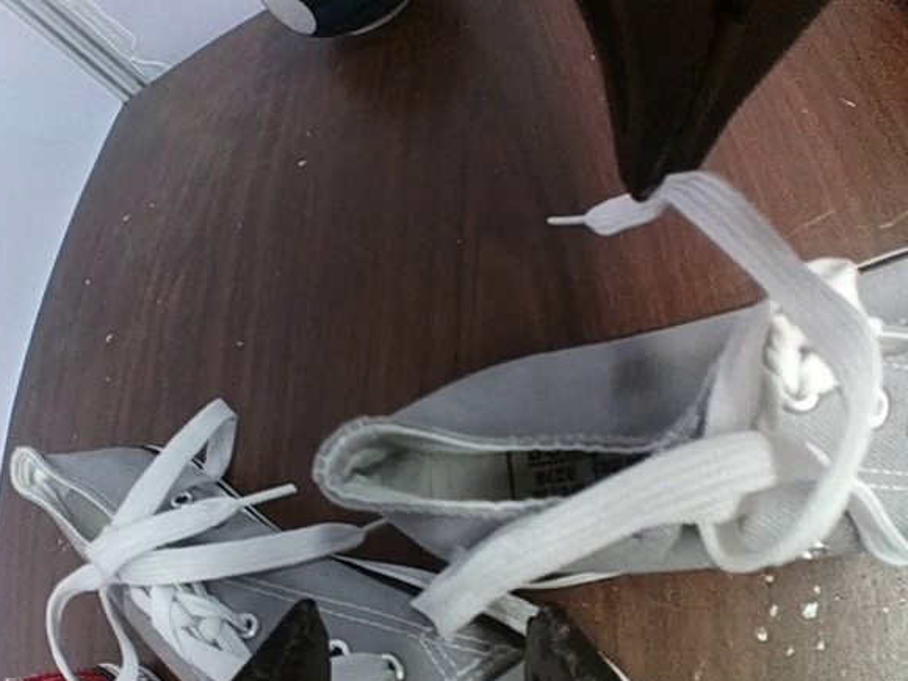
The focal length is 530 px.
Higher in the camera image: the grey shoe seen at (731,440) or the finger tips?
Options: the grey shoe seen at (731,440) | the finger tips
the grey shoe seen at (731,440)

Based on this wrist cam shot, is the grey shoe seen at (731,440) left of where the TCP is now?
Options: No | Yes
No

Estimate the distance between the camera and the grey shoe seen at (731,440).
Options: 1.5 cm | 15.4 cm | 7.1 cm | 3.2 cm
7.1 cm

